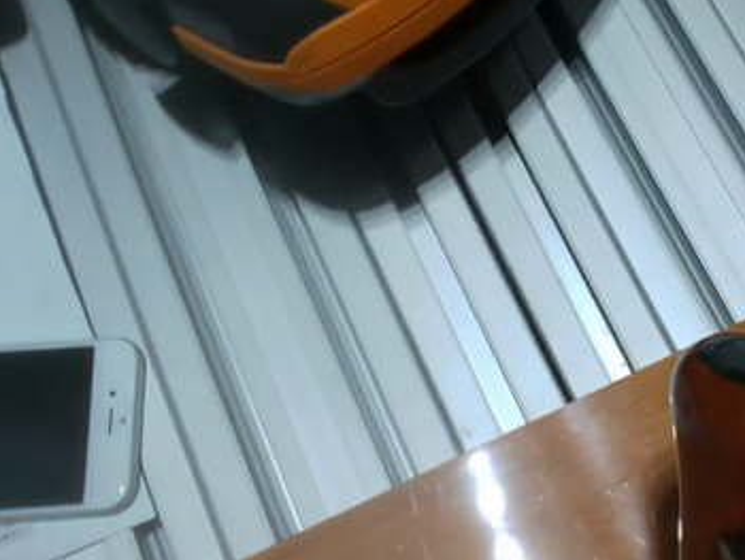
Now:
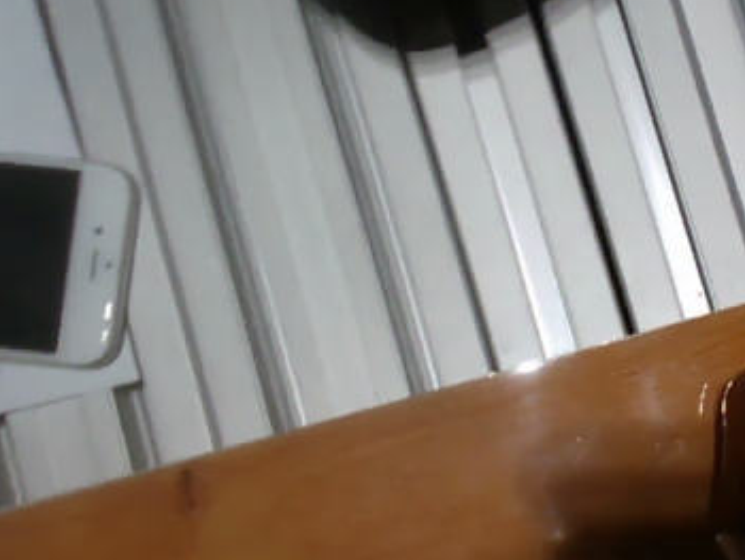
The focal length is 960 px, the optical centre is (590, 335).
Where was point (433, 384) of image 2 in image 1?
[409, 475]
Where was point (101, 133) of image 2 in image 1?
[107, 314]
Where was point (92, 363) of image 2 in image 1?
[114, 507]
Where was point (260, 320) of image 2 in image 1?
[256, 447]
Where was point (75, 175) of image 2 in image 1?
[89, 351]
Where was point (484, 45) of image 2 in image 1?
[417, 199]
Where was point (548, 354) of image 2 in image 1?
[504, 431]
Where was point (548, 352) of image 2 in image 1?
[503, 429]
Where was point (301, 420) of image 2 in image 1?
[299, 529]
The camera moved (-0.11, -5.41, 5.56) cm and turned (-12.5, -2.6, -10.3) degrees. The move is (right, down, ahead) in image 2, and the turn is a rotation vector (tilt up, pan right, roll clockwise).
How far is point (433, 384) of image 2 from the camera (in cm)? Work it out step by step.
Match in image 1: (409, 475)
Lens distortion: small
Corrected for the turn = (409, 475) rotated by (12.5, 2.6, 10.3) degrees = (451, 235)
Parallax in y = 235 - 384 = -149 px
Pixels from centre = 235 - 335 = -100 px
Depth = (focal length * move down - pixels from centre * move ahead) / parallax = (960 * (-5.41) - (-100) * 5.56) / (-149) = (-5193.6 - (-556)) / (-149) = -4637.6 / (-149) = 31.1 cm
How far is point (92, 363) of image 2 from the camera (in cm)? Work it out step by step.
Match in image 1: (114, 507)
Lens distortion: small
Corrected for the turn = (114, 507) rotated by (12.5, 2.6, 10.3) degrees = (166, 214)
Parallax in y = 214 - 363 = -149 px
Pixels from centre = 214 - 335 = -121 px
Depth = (focal length * move down - pixels from centre * move ahead) / parallax = (960 * (-5.41) - (-121) * 5.56) / (-149) = (-5193.6 - (-672.76)) / (-149) = -4520.84 / (-149) = 30.3 cm
